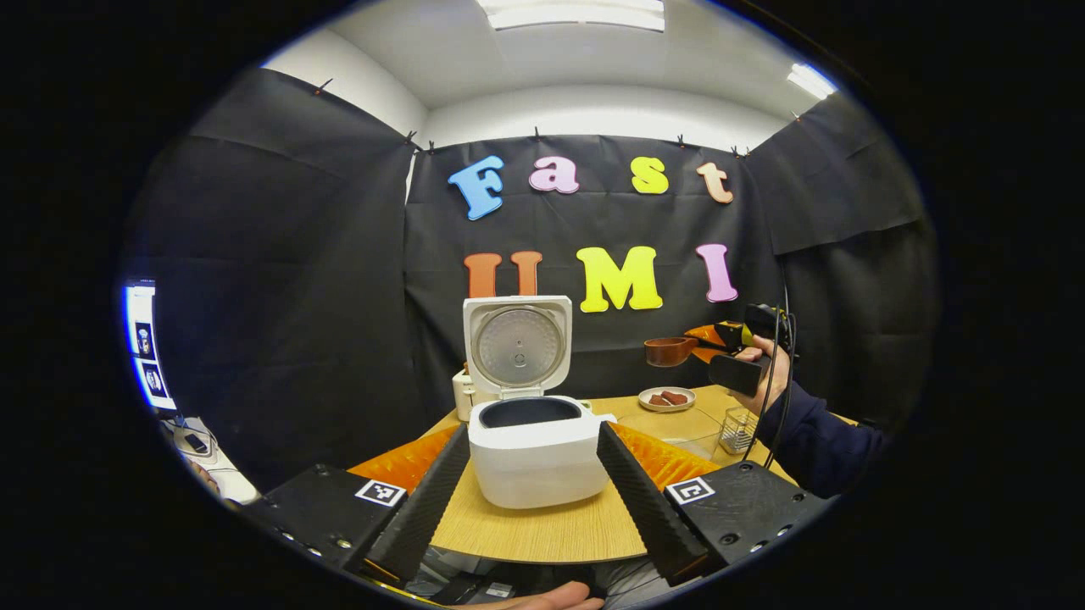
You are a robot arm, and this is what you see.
<question>Find the depth of the small white appliance at [532, 430]. Reply in plain English.</question>
<answer>32.0 centimeters, roughly.</answer>
<question>Find the depth of the lid. Reply in plain English.</question>
<answer>54.1 centimeters, roughly.</answer>
<question>the lid how wide
Reply in plain English.</question>
<answer>I'd estimate 21.8 centimeters.</answer>
